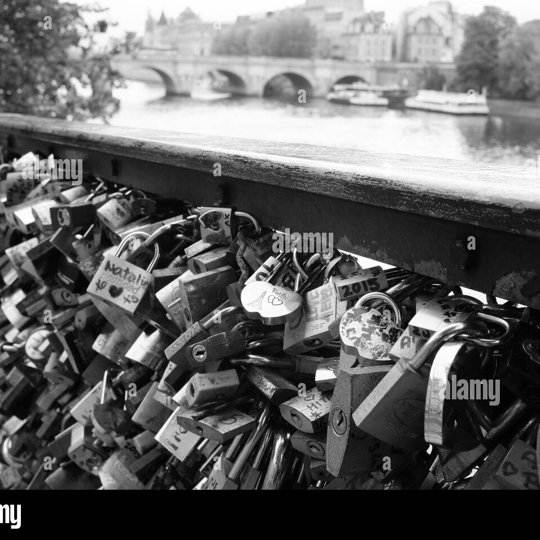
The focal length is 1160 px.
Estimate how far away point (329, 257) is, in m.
0.76
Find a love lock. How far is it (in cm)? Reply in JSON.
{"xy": [371, 330], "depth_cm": 65.8}
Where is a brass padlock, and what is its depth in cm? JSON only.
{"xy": [348, 434], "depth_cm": 63.6}
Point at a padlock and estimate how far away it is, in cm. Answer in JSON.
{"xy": [409, 390], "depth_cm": 60.5}
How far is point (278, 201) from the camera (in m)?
0.80
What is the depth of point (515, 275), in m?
0.60
